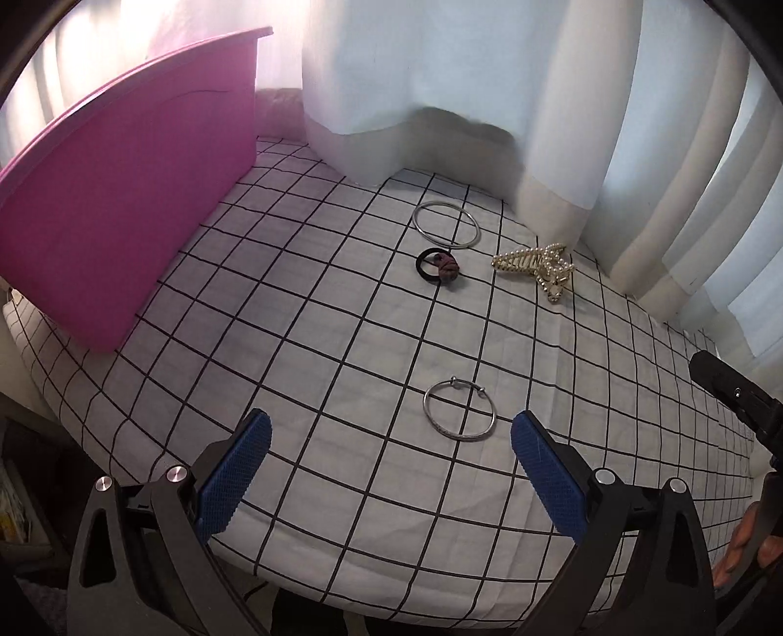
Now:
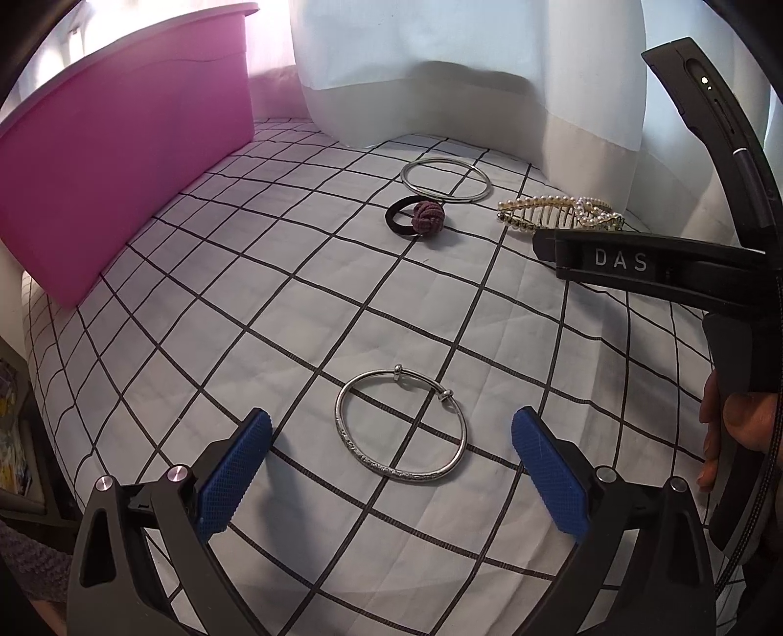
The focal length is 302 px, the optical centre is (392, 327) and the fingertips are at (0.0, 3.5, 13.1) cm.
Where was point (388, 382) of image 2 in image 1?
[448, 387]
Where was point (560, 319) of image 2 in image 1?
[533, 335]
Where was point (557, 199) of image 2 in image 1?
[531, 251]
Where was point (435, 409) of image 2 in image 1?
[475, 401]
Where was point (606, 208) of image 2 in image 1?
[562, 249]
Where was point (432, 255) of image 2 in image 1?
[453, 296]
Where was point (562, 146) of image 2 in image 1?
[534, 199]
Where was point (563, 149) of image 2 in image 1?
[534, 201]
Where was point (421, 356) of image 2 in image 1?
[462, 369]
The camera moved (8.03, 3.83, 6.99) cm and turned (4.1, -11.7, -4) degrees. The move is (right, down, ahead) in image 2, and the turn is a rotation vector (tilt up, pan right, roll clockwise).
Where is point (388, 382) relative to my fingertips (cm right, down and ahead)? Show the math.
Same point in image 1: (448, 387)
Lens distortion: small
With the camera's turn undone = (448, 387) rotated by (-4.1, 11.7, 4) degrees = (511, 421)
Disparity in x = 511 − 388 = 123 px
Pixels from centre = 511 − 392 = 119 px
Depth = (focal length × move right − pixels from centre × move ahead) / disparity = (302 × 8.03 − 119 × 6.99) / 123 = (2425.06 − 831.81) / 123 = 1593.25 / 123 = 13.0 cm
Right of the camera = (x − centre x) × depth / focal length = (388 − 392) × 13.0 / 302 = -0.2 cm
Down from the camera = (y − centre y) × depth / focal length = (382 − 327) × 13.0 / 302 = 2.4 cm
From the fingertips = (right, down, depth) − fingertips = (-0.2, 2.4, 13.0) − (0.0, 3.5, 13.1) = (-0.2, -1.1, -0.1) cm
Between the fingers? maybe
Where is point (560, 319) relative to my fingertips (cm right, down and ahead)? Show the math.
Same point in image 1: (533, 335)
Lens distortion: large, but it has little effect on this depth
With the camera's turn undone = (533, 335) rotated by (-4.1, 11.7, 4) degrees = (617, 373)
Disparity in x = 617 − 560 = 57 px
Pixels from centre = 617 − 392 = 225 px
Depth = (focal length × move right − pixels from centre × move ahead) / disparity = (302 × 8.03 − 225 × 6.99) / 57 = (2425.06 − 1572.75) / 57 = 852.31 / 57 = 15.0 cm
Right of the camera ≈ 9.4 cm
Down from the camera ≈ -0.5 cm
From the fingertips = (right, down, depth) − fingertips = (9.4, -0.5, 15.0) − (0.0, 3.5, 13.1) = (9.4, -4.0, 1.9) cm
Between the fingers? no
